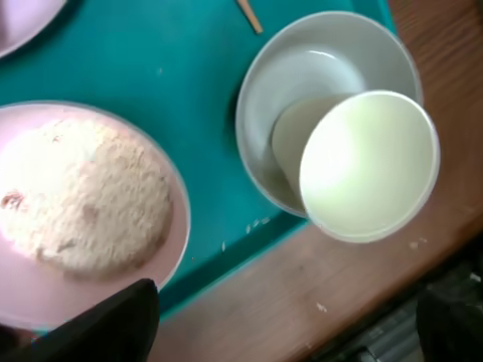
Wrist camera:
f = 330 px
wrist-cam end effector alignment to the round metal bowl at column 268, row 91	1 cm to the left / 3 cm up
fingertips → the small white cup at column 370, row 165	9 cm
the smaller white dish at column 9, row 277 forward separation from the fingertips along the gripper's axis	7 cm
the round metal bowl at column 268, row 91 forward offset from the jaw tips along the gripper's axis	14 cm
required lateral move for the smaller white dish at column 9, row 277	left
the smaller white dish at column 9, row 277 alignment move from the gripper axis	16 cm to the left / 6 cm down
